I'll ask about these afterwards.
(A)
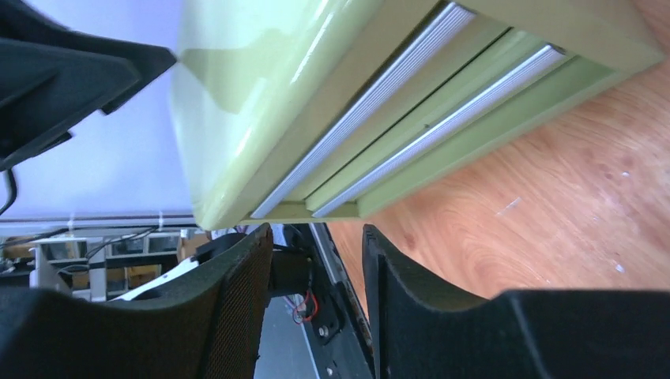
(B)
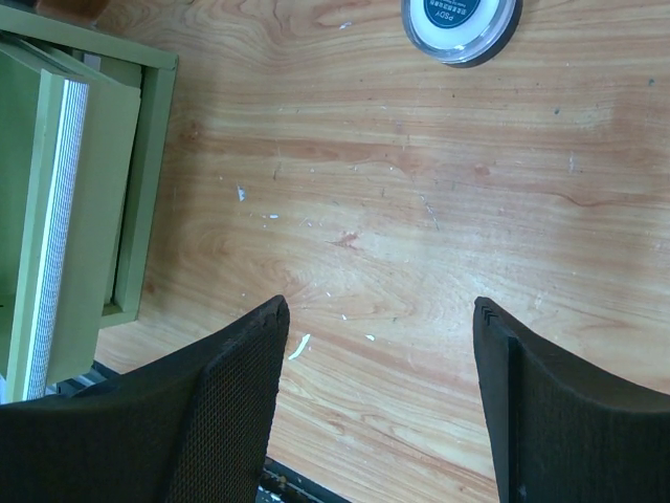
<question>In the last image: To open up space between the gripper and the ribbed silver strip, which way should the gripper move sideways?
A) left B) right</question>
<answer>B) right</answer>
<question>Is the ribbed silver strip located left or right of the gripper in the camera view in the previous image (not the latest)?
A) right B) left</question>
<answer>A) right</answer>
